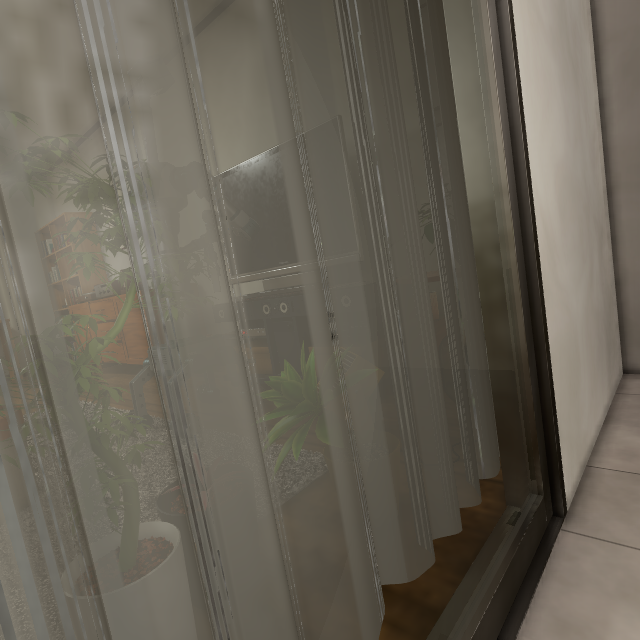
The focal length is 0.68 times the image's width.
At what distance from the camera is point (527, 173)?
2.755 ft

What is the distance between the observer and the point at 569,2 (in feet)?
4.16

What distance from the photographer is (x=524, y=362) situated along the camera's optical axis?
33.89 inches

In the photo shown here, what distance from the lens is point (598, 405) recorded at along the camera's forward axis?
4.224 feet

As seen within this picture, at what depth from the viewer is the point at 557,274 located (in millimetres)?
983

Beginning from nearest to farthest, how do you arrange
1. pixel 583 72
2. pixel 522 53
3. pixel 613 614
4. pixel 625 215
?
pixel 613 614
pixel 522 53
pixel 583 72
pixel 625 215

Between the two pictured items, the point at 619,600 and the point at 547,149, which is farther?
the point at 547,149

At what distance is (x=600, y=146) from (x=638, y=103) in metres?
0.18

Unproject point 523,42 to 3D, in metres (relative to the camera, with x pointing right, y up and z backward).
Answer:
(0.424, 0.578, -0.866)

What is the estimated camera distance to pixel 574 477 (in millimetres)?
1007

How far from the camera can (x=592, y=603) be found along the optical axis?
0.70 metres

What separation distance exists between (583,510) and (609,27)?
1.71 m

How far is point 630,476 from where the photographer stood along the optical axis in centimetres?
103.1

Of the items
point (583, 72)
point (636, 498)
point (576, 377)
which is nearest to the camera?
point (636, 498)

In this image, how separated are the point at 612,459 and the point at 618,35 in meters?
1.52

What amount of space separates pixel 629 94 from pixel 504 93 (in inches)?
44.81

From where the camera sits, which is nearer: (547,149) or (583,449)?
(547,149)

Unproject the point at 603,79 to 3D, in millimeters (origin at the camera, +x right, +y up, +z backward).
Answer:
(1083, 919, -1591)

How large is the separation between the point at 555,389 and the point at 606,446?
0.46 metres

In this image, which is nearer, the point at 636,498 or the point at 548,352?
the point at 548,352

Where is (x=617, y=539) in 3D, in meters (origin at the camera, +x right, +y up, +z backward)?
(0.596, -0.440, -0.834)

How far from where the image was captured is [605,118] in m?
1.61

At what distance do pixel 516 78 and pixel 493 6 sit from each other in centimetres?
14.1
